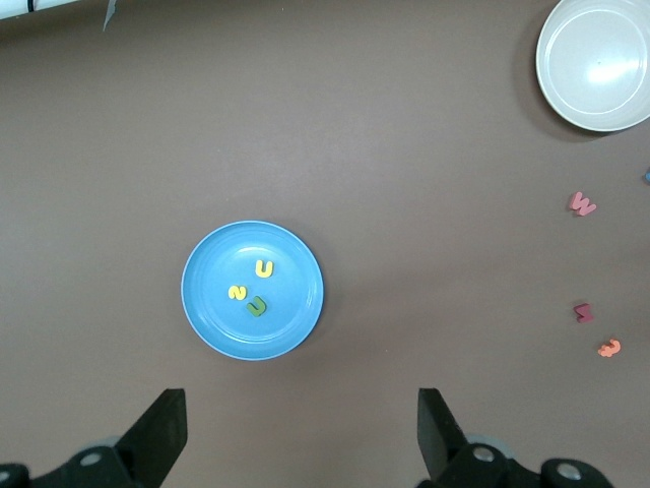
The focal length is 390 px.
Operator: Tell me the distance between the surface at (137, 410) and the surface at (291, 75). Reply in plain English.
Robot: About 53.6 cm, straight-line.
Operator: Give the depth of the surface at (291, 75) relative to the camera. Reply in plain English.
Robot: 54.3 cm or so.
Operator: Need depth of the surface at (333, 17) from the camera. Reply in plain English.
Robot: Close to 53.7 cm.
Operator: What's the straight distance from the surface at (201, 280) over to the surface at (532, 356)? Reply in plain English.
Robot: Best guess: 49.8 cm.
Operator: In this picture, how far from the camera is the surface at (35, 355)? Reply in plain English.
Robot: The depth is 57.5 cm.
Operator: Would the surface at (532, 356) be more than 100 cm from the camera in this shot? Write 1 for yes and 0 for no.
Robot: 0
